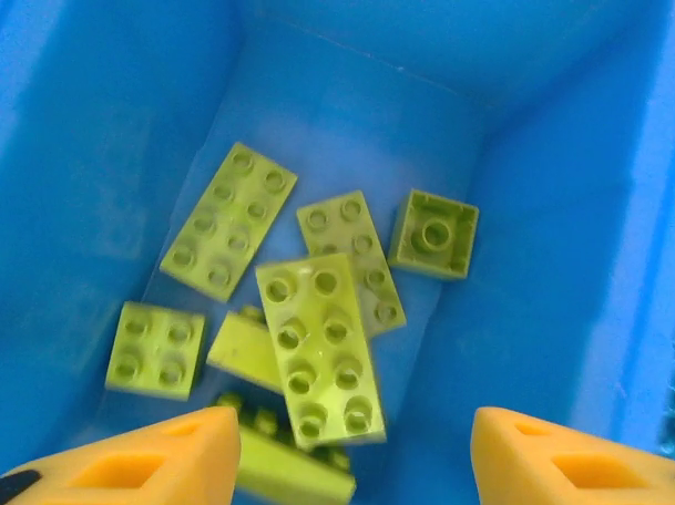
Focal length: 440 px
(1) How far must the jaws travel forward to reach the level of the lime brick near column 215, row 246?
Solution: approx. 9.9 centimeters
(2) Relative to the gripper, how far over to the left or right is the lime brick near column 215, row 246?
Solution: 5.9 centimeters to the left
